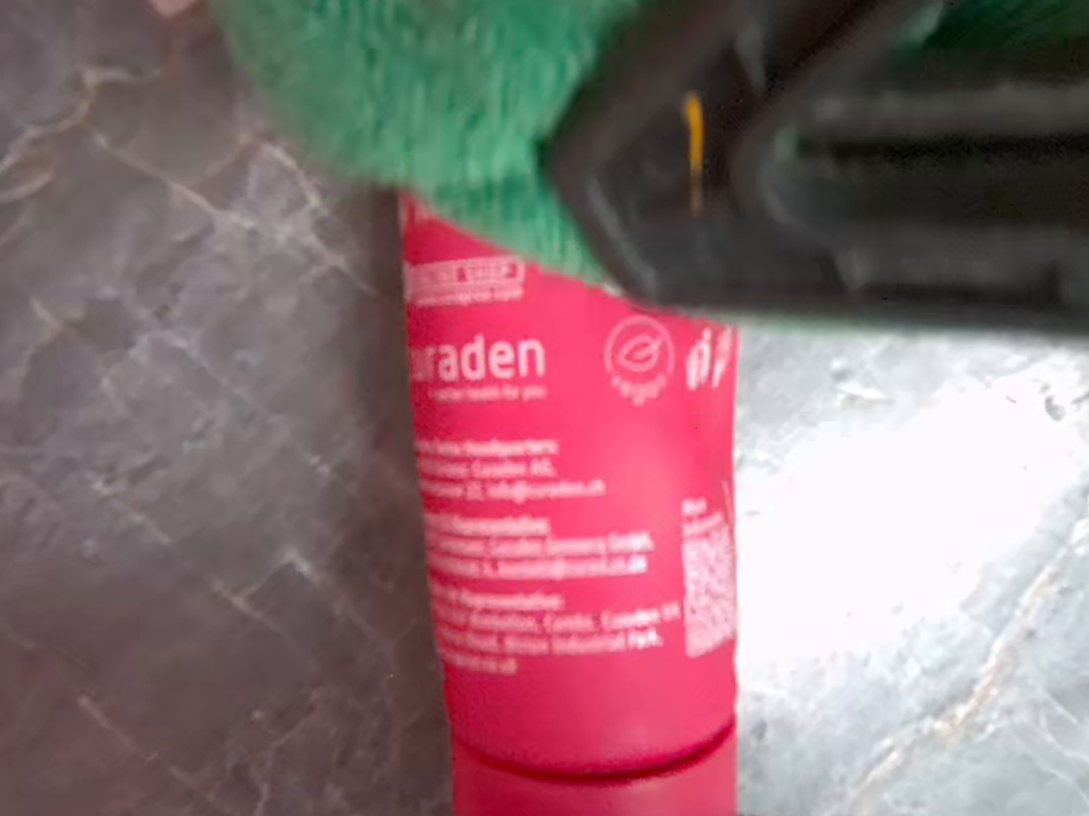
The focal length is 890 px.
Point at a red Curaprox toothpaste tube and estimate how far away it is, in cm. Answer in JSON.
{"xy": [573, 395], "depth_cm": 7.5}
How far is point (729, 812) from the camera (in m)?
0.084
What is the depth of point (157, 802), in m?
0.100
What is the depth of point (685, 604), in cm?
7.9
